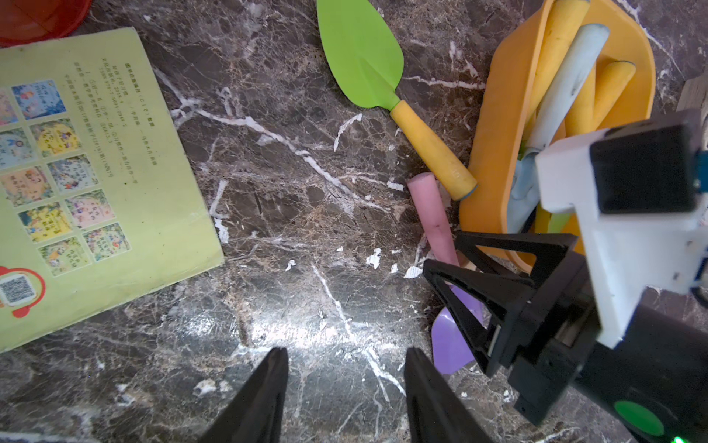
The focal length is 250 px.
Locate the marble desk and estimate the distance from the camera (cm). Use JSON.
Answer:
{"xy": [268, 230], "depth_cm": 21.1}

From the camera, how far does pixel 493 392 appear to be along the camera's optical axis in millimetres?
293

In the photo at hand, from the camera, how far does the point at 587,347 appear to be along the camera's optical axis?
115mm

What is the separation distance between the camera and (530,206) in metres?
0.242

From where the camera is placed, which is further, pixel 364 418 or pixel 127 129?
pixel 364 418

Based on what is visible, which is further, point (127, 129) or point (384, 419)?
point (384, 419)

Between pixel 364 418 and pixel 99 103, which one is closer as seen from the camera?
pixel 99 103

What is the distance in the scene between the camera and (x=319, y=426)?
0.232 metres

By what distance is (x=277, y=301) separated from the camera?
21.6cm

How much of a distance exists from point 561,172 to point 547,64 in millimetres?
170

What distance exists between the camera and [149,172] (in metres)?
0.182

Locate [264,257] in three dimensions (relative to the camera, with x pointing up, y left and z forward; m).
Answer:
(-0.029, 0.069, 0.211)

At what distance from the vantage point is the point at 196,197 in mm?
193

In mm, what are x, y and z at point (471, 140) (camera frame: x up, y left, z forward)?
(82, -138, 269)

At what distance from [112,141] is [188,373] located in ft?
0.569

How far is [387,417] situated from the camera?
9.94 inches

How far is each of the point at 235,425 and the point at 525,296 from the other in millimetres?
143

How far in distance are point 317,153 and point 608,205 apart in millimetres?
185
